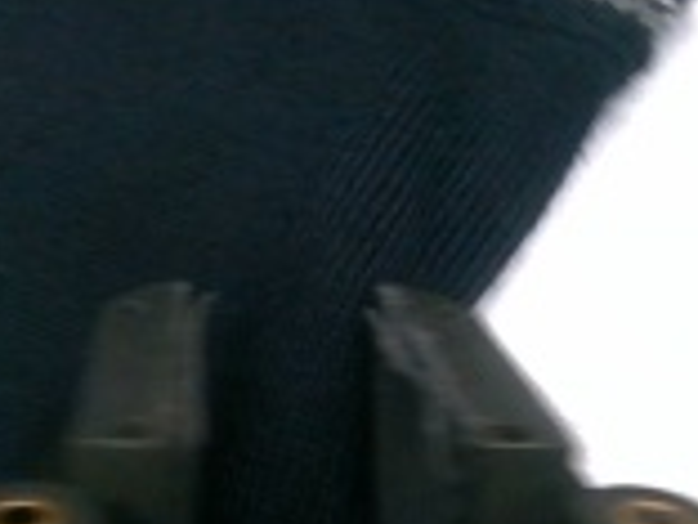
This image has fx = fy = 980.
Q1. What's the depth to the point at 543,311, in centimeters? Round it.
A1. 11 centimeters

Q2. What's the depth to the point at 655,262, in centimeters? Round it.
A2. 13 centimeters

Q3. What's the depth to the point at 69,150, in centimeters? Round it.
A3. 12 centimeters

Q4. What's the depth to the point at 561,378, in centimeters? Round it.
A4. 12 centimeters

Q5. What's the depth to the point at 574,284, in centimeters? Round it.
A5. 12 centimeters

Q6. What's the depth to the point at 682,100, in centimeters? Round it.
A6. 14 centimeters

